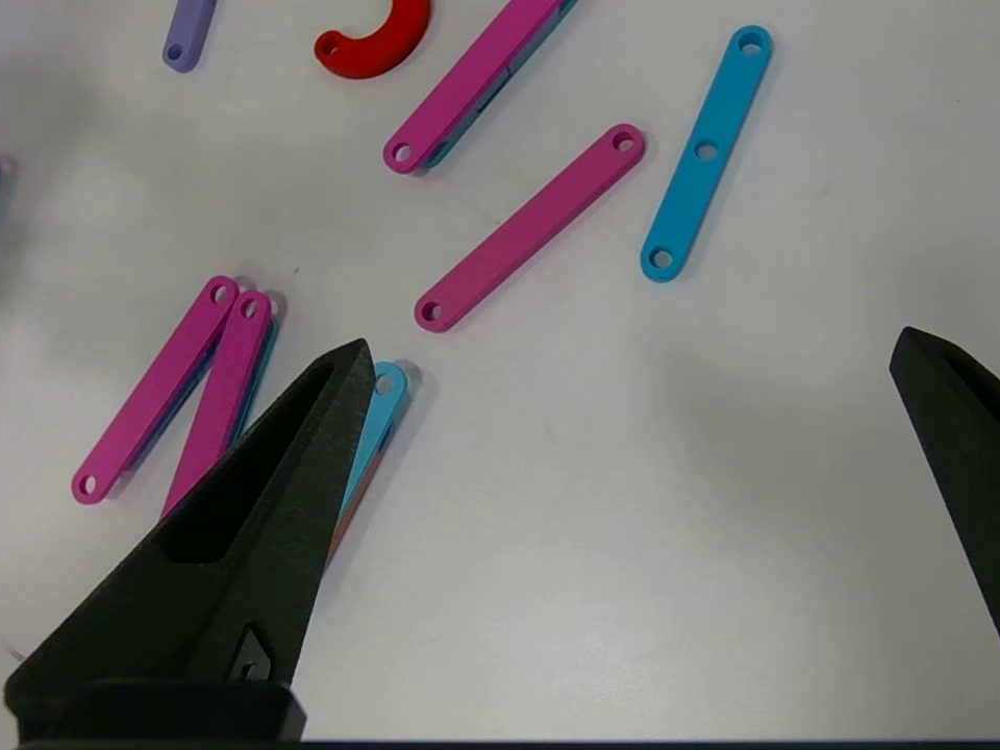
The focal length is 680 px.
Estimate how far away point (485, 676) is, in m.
0.273
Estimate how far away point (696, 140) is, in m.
0.285
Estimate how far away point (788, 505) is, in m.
0.258
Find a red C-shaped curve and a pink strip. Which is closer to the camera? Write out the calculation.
Red C-shaped curve: pixel (355, 58), depth ~ 33.5 cm
Pink strip: pixel (615, 152), depth ~ 29.3 cm
Compare the depths: 29.3 < 33.5
Answer: pink strip
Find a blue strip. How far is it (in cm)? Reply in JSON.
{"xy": [740, 74], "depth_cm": 28.6}
